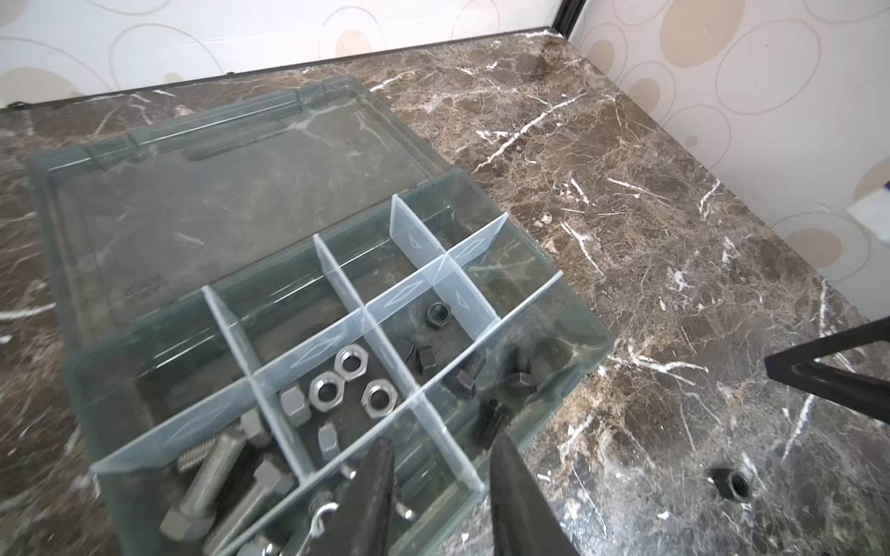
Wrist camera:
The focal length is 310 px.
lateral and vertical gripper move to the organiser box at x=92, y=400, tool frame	19 cm to the left; 5 cm down.
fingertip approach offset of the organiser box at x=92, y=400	6 cm.
